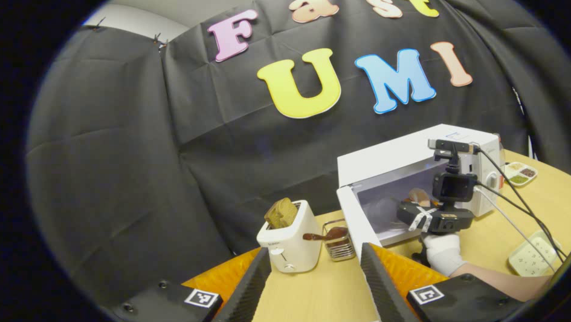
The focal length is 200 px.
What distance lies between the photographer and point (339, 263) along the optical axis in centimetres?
47.7

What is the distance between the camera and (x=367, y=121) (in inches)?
30.23

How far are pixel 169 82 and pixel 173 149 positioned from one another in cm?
42.9

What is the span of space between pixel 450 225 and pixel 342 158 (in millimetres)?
471

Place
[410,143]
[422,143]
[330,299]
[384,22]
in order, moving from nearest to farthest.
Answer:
[330,299]
[422,143]
[410,143]
[384,22]

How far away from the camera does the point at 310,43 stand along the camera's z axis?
74.4cm

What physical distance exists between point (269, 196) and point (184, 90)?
729 millimetres

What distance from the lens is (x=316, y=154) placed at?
0.795 meters

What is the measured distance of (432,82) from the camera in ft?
2.167

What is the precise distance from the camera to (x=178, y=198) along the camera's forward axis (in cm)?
71.2

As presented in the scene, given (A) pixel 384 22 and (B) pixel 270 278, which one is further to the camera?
(A) pixel 384 22

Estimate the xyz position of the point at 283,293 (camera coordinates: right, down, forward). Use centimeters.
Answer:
(-2.1, 41.7, 41.9)

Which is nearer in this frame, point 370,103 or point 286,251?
point 286,251

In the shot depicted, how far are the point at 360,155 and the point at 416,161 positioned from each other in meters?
0.247

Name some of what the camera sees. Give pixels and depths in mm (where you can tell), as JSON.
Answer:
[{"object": "small wire basket", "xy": [339, 246]}, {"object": "white toaster", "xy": [288, 241], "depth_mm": 457}, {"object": "white microwave", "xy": [409, 162], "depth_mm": 369}, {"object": "table", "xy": [306, 317]}]

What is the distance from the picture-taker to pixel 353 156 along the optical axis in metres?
0.611

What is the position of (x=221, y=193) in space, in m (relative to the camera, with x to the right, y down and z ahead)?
(-0.297, 0.169, 0.842)

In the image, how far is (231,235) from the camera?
0.897m
